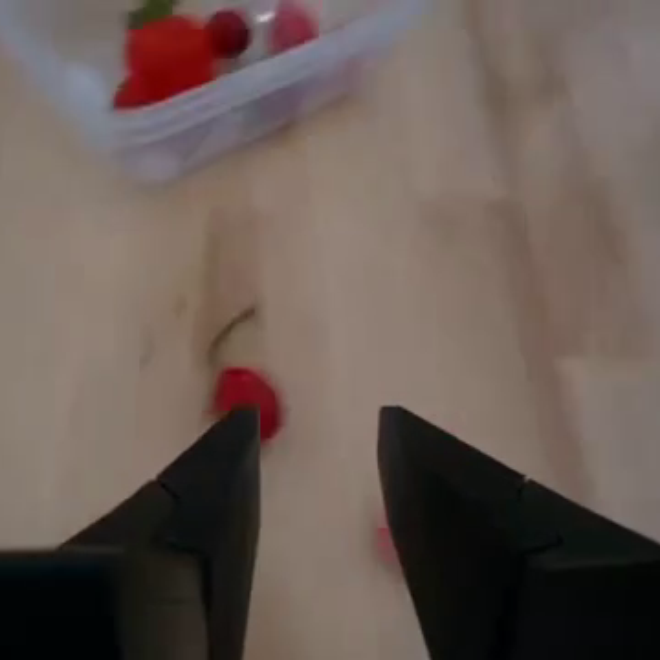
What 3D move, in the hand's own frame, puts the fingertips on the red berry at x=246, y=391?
Left by 0.016 m, down by 0.027 m, forward by 0.078 m.
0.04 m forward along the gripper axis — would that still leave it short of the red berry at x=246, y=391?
Yes.
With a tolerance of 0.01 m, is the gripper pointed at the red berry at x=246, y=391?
No.
